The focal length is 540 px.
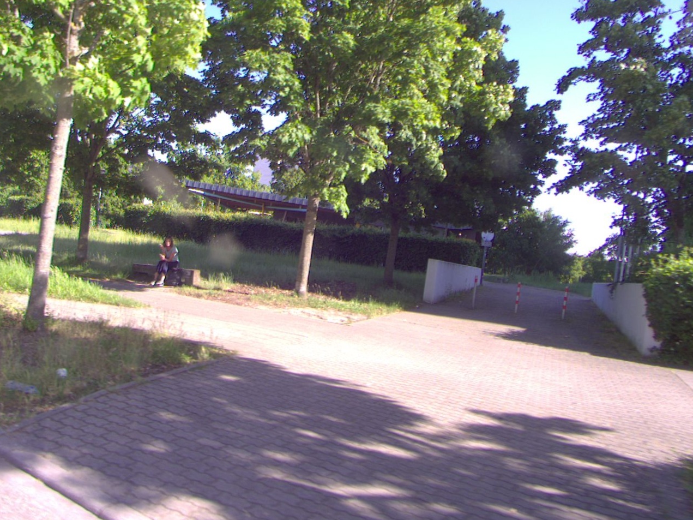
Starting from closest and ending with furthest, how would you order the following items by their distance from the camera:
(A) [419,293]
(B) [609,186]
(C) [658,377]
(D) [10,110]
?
(D) [10,110]
(C) [658,377]
(B) [609,186]
(A) [419,293]

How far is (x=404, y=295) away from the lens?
16524 mm

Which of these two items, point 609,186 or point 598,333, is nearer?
point 598,333

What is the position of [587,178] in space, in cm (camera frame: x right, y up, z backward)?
(685, 226, -1631)

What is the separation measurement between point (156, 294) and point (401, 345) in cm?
564

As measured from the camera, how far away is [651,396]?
297 inches

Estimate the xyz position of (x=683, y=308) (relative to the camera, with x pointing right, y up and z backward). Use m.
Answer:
(6.16, -0.85, -10.69)

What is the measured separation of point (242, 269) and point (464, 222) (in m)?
8.60

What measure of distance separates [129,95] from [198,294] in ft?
22.3

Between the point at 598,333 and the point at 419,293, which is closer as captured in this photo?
the point at 598,333

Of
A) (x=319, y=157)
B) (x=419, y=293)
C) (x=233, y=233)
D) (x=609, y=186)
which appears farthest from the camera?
(x=233, y=233)

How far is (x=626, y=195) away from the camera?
1805 cm

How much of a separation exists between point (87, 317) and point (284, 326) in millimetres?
3277

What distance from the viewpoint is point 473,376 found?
7.35m

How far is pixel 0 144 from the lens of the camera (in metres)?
12.3

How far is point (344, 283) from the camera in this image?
2010 centimetres

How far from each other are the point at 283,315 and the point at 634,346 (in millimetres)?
7249

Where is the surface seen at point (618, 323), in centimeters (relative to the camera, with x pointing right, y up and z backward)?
(705, -158, -1498)

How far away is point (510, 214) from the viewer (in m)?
19.5

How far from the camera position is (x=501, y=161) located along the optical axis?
16187 millimetres

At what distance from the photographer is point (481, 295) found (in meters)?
23.3

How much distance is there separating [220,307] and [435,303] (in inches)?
352

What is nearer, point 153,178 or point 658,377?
point 658,377
